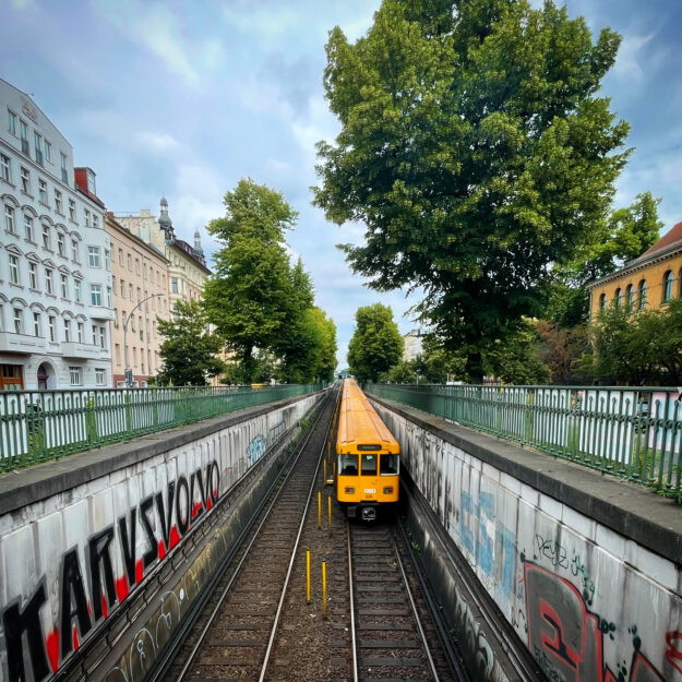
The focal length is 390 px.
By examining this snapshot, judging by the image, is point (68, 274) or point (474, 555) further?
point (68, 274)

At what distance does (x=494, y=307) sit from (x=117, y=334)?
34.6 meters

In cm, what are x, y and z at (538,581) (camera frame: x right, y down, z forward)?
(267, 324, 532)

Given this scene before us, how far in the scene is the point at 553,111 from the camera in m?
12.0

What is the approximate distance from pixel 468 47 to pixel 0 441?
1524 centimetres

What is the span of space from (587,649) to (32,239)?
3375 cm

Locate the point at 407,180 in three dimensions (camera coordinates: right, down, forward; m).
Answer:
(2.05, -4.94, 12.12)

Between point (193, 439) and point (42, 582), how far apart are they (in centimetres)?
550

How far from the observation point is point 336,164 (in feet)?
42.5

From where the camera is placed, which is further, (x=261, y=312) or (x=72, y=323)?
(x=72, y=323)

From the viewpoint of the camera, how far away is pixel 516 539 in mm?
6027

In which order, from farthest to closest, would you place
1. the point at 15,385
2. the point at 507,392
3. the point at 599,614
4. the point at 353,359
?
the point at 353,359, the point at 15,385, the point at 507,392, the point at 599,614

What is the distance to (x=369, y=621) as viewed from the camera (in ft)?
27.0

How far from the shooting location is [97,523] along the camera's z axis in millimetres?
6047

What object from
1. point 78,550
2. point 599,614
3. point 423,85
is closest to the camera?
point 599,614

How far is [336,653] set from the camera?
7340 millimetres

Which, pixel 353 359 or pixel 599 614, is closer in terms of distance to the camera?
pixel 599 614

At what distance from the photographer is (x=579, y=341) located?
35.1m

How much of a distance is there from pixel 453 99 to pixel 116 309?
35.1 meters

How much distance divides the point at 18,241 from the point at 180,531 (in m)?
25.6

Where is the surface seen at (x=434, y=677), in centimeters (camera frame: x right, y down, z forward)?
(157, 563, 659)

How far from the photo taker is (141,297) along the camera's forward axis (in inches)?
1617

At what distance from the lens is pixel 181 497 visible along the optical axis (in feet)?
30.6
